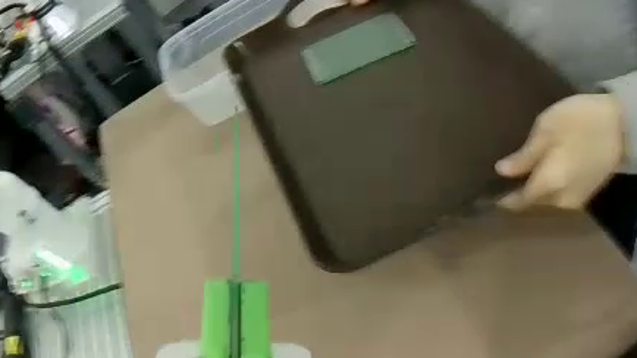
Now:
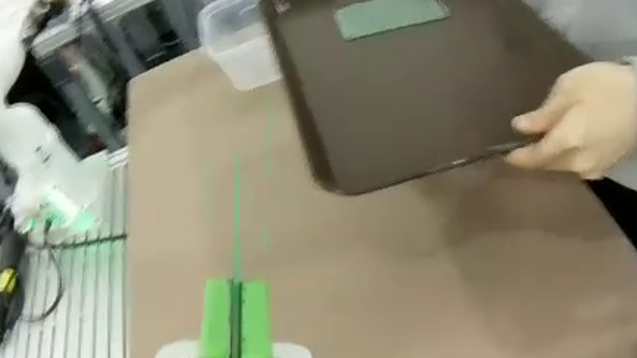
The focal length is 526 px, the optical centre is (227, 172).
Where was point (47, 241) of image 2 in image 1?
[44, 299]
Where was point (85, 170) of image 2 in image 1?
[71, 223]
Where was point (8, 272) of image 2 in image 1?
[13, 338]
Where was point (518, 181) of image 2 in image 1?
hidden
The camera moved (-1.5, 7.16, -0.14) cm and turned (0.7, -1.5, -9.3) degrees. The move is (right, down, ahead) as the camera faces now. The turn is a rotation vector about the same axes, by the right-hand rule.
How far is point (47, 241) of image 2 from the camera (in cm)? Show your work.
Same point in image 1: (44, 299)
Lens distortion: too large to triangulate
Depth ≈ 101.7 cm
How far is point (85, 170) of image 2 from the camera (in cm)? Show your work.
Same point in image 1: (71, 223)
Lens distortion: small
With the camera's turn undone = (71, 223) rotated by (-0.7, 1.5, 9.3) degrees = (79, 204)
Shift in y = 204 - 170 = 34 px
Pixels from centre = 204 - 172 = 32 px
Depth = (focal length * move down - pixels from centre * move ahead) / shift = (526 * 7.16 - 32 * (-0.14)) / 34 = (3766.16 - (-4.48)) / 34 = 3770.64 / 34 = 110.9 cm
